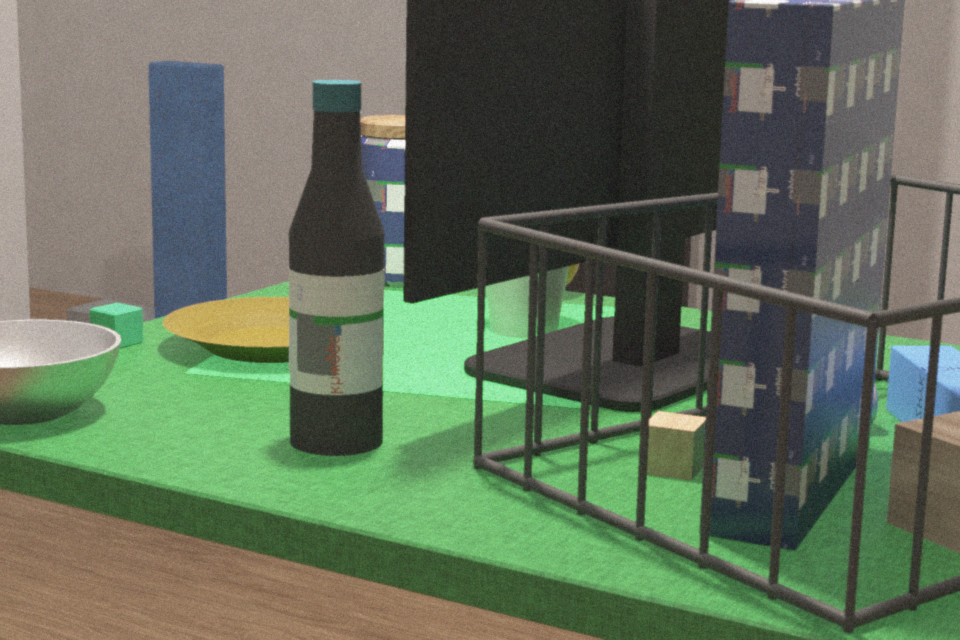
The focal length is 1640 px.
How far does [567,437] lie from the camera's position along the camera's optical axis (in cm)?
105.0

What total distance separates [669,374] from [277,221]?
3.355 meters

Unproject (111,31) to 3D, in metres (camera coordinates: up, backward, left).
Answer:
(0.813, -4.613, 1.038)

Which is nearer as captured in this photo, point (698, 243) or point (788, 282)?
point (788, 282)

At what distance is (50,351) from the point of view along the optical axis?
3.786 ft

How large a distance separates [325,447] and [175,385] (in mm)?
198

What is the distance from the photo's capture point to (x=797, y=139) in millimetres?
839

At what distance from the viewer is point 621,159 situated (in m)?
1.197

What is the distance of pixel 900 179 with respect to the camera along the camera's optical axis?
3.915 feet

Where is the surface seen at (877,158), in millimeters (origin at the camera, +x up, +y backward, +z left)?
(96, -975, -237)

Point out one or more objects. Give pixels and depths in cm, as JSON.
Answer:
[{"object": "cube", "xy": [676, 445], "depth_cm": 99.6}, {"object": "box", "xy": [801, 242], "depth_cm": 84.9}]

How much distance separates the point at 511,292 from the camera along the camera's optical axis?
1326 millimetres

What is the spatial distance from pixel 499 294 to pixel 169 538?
5.759ft

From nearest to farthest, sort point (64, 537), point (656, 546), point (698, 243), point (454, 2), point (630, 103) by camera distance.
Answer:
point (656, 546), point (454, 2), point (630, 103), point (64, 537), point (698, 243)

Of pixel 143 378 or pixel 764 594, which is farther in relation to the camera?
pixel 143 378

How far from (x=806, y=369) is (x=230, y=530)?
342 millimetres

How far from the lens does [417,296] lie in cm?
104.2

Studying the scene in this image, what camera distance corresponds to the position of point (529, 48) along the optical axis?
109.2 centimetres
